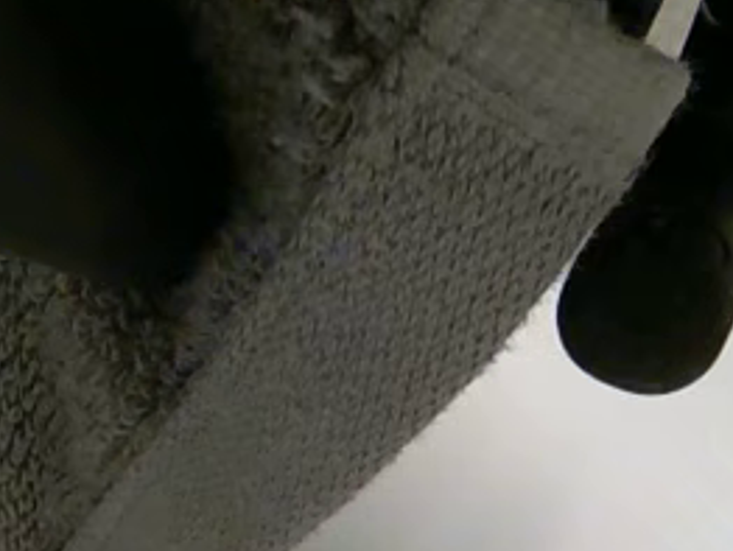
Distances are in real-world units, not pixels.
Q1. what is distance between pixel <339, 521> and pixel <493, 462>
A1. Approximately 5.5 cm

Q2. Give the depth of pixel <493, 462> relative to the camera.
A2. Approximately 26.2 cm

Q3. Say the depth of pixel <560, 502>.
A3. Approximately 26.2 cm

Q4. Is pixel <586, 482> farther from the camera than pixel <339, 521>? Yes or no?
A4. Yes

